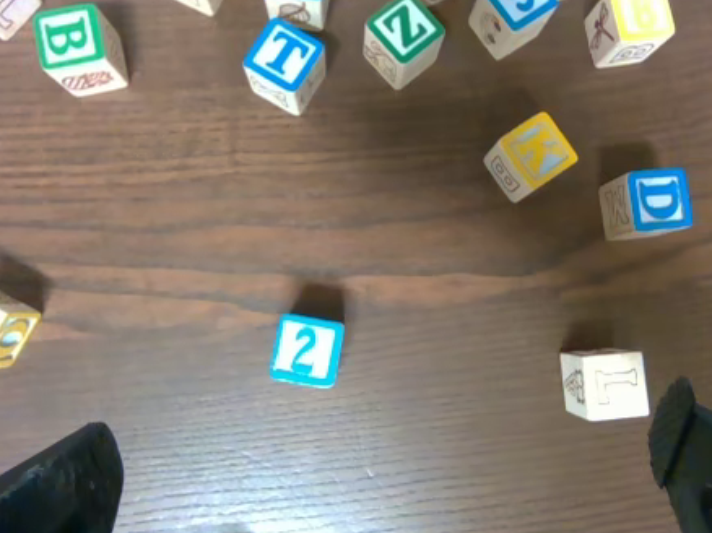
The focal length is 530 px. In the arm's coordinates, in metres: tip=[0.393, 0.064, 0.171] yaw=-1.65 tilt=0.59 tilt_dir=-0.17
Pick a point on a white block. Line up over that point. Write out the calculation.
White block: at (602, 374)
Going straight down, the gripper lands at: (356, 387)
Error right in the picture ≈ 0.117 m
Error up in the picture ≈ 0.008 m
Picture right, in the arm's axes = (cos(yaw), sin(yaw)) = (cos(-1.65), sin(-1.65)) = (-0.079, -0.997)
Picture up, in the arm's axes = (-sin(yaw), cos(yaw)) = (0.997, -0.079)
Move = error right × picture right + error up × picture up = 0.117 × (-0.079, -0.997) + 0.008 × (0.997, -0.079) = (-0.001, -0.117) m
Target = tip + move = (0.393, 0.064) + (-0.001, -0.117) = (0.392, -0.053) m
Length of the move = √((-0.001)² + (-0.117)²) = 0.117 m
Lined up before moving (within 0.02 m)? 0.117 ≥ 0.02, so no
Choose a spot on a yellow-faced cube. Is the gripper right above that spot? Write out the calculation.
Yellow-faced cube: at (530, 156)
Going straight down, the gripper lands at: (356, 387)
Error right in the picture ≈ 0.084 m
Error up in the picture ≈ 0.114 m
Picture right, in the arm's axes = (cos(yaw), sin(yaw)) = (cos(-1.65), sin(-1.65)) = (-0.079, -0.997)
Picture up, in the arm's axes = (-sin(yaw), cos(yaw)) = (0.997, -0.079)
Move = error right × picture right + error up × picture up = 0.084 × (-0.079, -0.997) + 0.114 × (0.997, -0.079) = (0.107, -0.093) m
Target = tip + move = (0.393, 0.064) + (0.107, -0.093) = (0.500, -0.029) m
Length of the move = √(0.107² + (-0.093)²) = 0.142 m
Lined up (within 0.02 m)? 0.142 ≥ 0.02, so no
